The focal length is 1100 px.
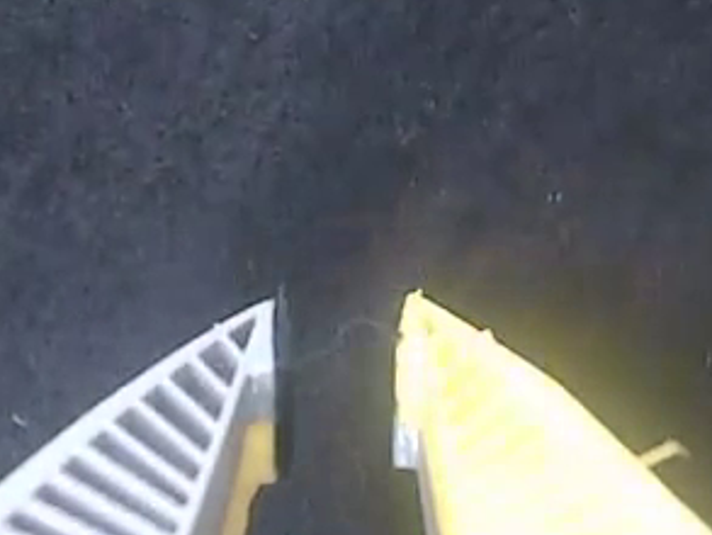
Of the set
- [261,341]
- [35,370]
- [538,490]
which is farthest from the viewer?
[35,370]

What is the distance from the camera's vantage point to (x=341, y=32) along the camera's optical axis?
17.2 cm

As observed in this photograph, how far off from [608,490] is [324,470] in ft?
0.228

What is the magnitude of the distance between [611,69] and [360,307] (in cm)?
5.5

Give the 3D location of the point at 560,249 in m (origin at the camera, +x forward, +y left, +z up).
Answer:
(0.169, -0.031, 0.003)

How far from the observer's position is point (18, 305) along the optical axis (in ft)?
0.544

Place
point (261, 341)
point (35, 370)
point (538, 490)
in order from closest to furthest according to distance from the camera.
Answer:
point (538, 490) → point (261, 341) → point (35, 370)

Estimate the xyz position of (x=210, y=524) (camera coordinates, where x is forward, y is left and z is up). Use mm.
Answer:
(102, 13, -23)

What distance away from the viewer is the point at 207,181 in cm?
16.9

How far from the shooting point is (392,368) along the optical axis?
166 mm

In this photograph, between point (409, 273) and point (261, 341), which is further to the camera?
point (409, 273)

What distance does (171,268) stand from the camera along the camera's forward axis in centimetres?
16.7

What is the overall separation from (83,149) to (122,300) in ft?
0.079

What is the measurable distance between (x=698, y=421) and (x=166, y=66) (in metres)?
0.097

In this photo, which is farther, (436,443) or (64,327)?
(64,327)

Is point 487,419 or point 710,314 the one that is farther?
point 710,314

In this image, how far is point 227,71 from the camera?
17.1cm

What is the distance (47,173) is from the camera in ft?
0.553

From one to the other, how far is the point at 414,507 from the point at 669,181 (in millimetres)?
63

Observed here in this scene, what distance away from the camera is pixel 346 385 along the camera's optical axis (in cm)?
16.5

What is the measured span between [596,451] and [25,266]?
0.095 metres

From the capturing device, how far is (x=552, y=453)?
107mm

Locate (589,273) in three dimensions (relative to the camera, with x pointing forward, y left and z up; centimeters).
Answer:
(16.8, -3.6, -0.1)
